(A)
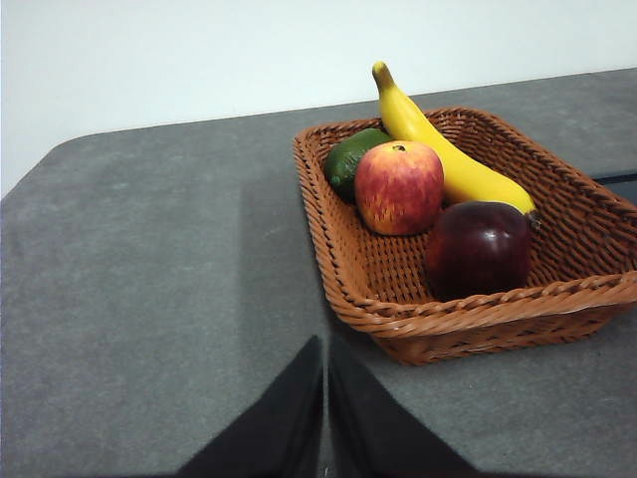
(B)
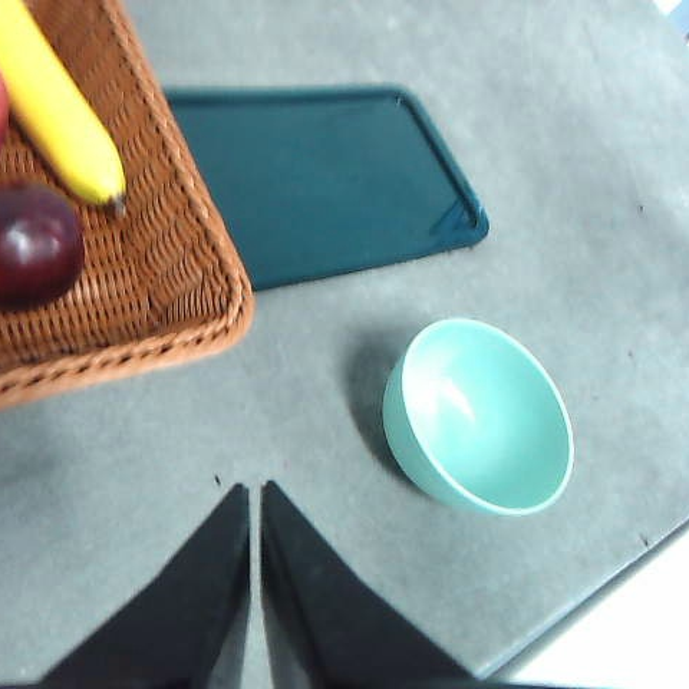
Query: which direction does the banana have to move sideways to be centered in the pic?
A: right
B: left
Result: A
